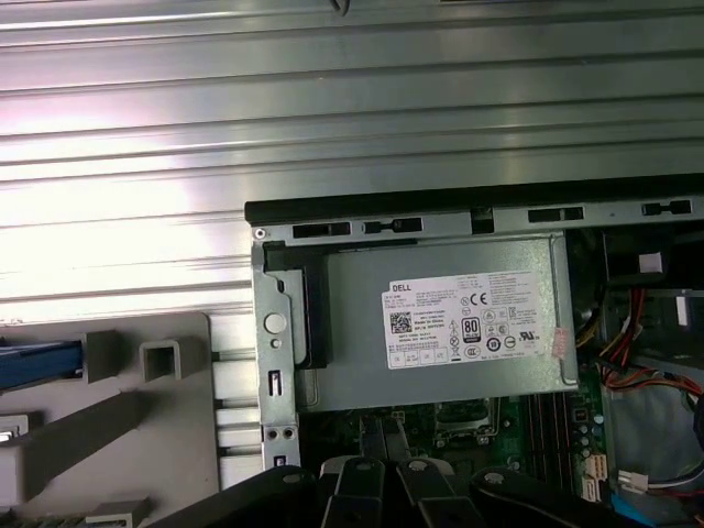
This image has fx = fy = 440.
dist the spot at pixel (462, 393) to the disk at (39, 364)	266 millimetres
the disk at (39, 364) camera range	280 millimetres
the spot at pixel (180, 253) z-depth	369 millimetres
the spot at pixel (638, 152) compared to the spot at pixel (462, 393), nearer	the spot at pixel (462, 393)
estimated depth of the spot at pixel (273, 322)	199 millimetres
